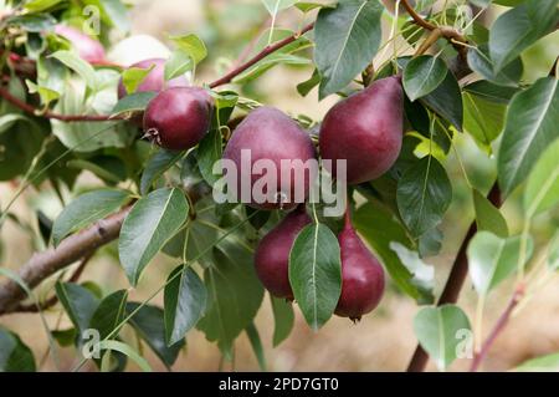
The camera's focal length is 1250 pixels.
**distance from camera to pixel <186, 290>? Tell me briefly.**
Pixel <186, 290> has a depth from the camera of 87.3 centimeters.

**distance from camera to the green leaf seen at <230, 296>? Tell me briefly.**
The green leaf seen at <230, 296> has a depth from the camera of 100.5 centimeters.

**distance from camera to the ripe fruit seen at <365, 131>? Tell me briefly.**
The ripe fruit seen at <365, 131> has a depth from the camera of 82.0 centimeters.

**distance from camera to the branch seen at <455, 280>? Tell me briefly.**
The branch seen at <455, 280> has a depth from the camera of 101.6 centimeters.

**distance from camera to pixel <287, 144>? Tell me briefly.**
Pixel <287, 144> has a depth from the camera of 82.0 centimeters.

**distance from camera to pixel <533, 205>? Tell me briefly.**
Pixel <533, 205> has a depth from the camera of 70.3 centimeters.

